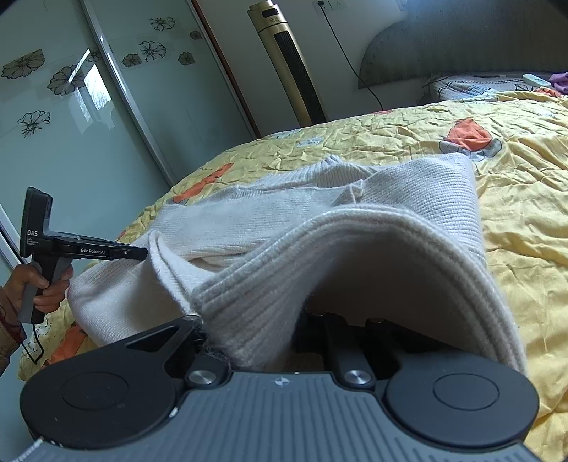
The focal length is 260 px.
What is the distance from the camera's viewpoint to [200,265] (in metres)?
0.290

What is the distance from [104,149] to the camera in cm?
83.4

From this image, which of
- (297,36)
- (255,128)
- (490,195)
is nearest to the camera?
(490,195)

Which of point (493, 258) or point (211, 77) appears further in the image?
point (211, 77)

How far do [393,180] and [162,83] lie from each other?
1245 millimetres

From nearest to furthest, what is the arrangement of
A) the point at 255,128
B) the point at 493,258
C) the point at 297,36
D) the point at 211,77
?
the point at 493,258 < the point at 297,36 < the point at 211,77 < the point at 255,128

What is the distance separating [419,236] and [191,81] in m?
1.497

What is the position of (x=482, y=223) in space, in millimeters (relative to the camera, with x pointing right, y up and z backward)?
(181, 12, -186)

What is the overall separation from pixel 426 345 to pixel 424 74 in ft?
4.830

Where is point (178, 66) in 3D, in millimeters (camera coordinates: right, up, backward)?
(-538, 898, -1103)

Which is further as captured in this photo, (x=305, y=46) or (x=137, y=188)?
(x=305, y=46)

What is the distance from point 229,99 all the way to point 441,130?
141.6 cm

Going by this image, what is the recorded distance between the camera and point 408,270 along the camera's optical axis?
7.7 centimetres

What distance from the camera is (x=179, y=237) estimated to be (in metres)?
0.347

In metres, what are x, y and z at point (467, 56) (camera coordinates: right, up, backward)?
(0.955, 0.923, -0.845)

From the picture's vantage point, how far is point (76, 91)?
0.689 meters

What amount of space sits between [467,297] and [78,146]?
1.113 metres

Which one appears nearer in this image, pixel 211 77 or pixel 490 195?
pixel 490 195

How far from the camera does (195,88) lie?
48.11 inches

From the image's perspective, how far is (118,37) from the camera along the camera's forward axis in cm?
77.2

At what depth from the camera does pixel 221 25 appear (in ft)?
4.045

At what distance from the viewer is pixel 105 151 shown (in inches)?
33.02

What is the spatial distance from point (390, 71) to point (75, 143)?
1481mm
